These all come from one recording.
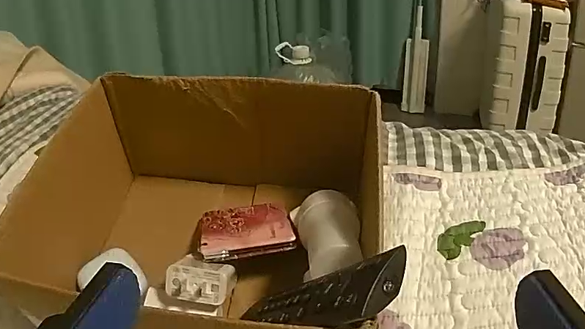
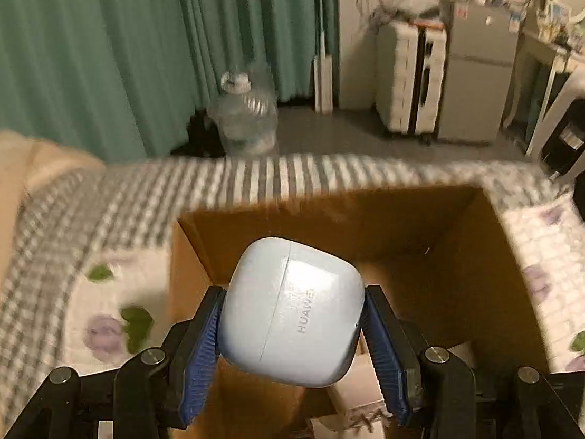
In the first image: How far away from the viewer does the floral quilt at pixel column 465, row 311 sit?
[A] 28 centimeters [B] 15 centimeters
[A] 28 centimeters
